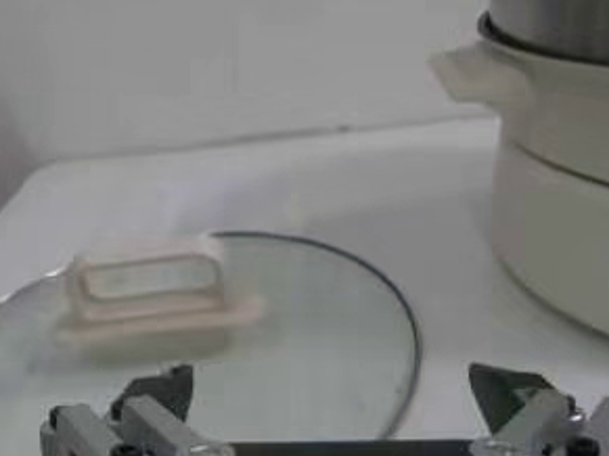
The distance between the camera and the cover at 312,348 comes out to 379 mm.
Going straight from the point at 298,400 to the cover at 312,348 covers 41 mm.
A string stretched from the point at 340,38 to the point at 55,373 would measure 433 mm.
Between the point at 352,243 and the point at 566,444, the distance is 338 mm.
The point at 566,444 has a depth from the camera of 157 mm.
